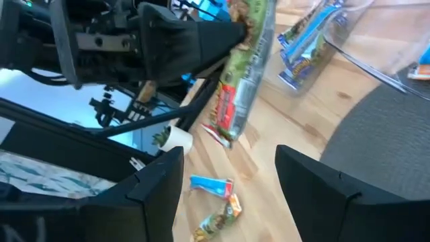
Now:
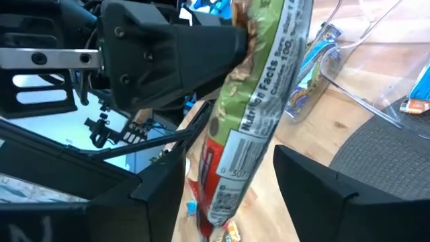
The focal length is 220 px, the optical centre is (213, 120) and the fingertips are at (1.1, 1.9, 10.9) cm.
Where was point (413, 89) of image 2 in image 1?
[423, 54]
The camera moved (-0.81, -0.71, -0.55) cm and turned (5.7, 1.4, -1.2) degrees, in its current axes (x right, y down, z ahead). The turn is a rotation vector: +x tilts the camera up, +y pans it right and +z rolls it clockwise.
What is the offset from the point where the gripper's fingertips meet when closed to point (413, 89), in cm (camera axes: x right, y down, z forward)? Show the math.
Match in image 1: (423, 54)
Lens distortion: small
With the camera's turn undone = (423, 54) rotated by (-5.7, -1.4, 1.2) degrees = (409, 83)
Shift in y = 83 - 89 = -6 px, too small to triangulate
Estimated depth ≈ 24.3 cm
Right of the camera ≈ 22.4 cm
Down from the camera ≈ -3.4 cm
Offset = (right, down, depth) - fingertips = (22.4, -3.4, 24.3) - (1.1, 1.9, 10.9) = (21.3, -5.3, 13.4) cm
If I closed now, would that point be between the fingertips? no
